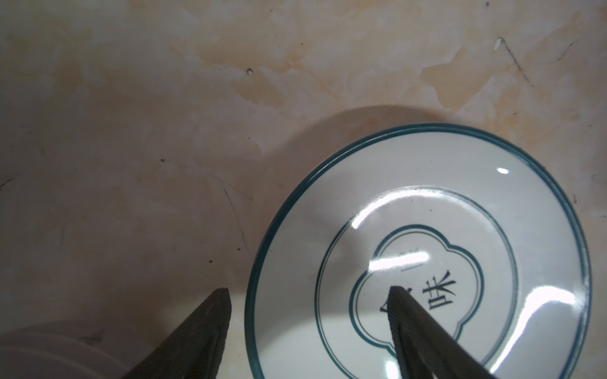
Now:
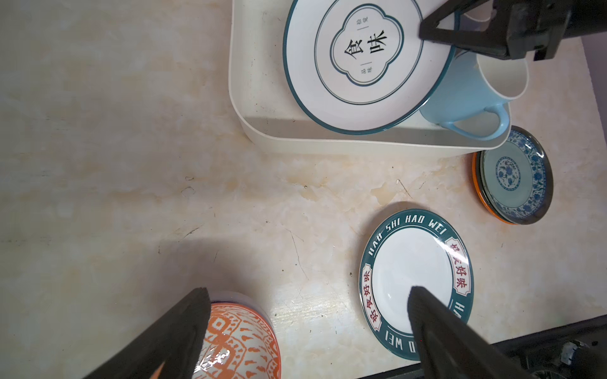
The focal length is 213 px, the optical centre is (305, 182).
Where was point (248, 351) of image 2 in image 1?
out of view
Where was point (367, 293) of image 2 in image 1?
hidden
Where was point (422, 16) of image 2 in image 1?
moved
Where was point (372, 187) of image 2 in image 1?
[426, 62]
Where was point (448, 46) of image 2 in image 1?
moved
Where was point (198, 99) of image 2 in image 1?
out of view
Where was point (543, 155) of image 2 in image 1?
out of view
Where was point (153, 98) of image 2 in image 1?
out of view
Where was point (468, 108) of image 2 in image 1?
out of view
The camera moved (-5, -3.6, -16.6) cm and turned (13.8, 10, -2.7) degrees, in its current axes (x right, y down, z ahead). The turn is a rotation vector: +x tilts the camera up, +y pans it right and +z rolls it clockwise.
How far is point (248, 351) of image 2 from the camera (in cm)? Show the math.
Same point in image 1: out of view, so can't triangulate
Depth ~ 18.3 cm
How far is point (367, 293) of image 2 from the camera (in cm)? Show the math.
Same point in image 1: hidden, so can't triangulate
Depth ~ 27.6 cm
